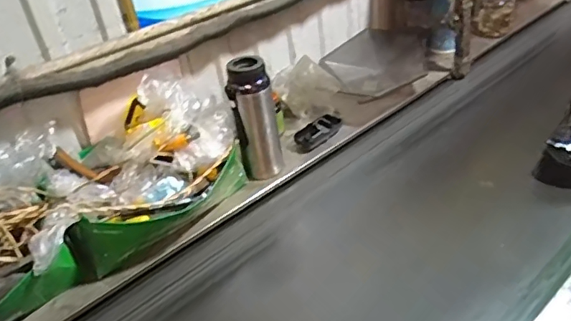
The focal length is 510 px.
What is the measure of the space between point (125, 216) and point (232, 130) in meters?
0.23

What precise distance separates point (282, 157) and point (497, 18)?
661mm

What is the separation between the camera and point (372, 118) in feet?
3.72

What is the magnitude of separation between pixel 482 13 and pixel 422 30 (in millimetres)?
178

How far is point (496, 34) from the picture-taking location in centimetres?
127.0

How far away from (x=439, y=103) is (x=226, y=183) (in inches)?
23.40

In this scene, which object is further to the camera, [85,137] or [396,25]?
[396,25]

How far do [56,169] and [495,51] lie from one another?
39.95 inches

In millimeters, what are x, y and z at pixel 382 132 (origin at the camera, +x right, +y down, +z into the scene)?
(217, -63, 1147)

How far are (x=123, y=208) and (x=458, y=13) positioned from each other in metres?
0.78

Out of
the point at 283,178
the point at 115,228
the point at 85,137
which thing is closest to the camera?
the point at 115,228

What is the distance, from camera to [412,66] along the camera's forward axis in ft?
3.84

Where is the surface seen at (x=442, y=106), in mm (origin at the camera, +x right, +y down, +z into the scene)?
(371, -128, 1217)

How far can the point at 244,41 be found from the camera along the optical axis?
3.486ft

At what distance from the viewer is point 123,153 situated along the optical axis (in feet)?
2.67

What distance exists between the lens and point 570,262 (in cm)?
76.8

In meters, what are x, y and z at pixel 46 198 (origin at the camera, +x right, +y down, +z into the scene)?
(-0.361, 0.057, 0.778)

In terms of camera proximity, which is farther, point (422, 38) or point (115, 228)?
point (422, 38)

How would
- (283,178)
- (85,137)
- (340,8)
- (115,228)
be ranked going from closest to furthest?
(115,228), (85,137), (283,178), (340,8)

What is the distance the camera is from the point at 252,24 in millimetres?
1053

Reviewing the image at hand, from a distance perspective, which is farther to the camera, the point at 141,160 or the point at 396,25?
the point at 396,25

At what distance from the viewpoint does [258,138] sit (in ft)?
3.09

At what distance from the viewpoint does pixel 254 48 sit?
1046 millimetres
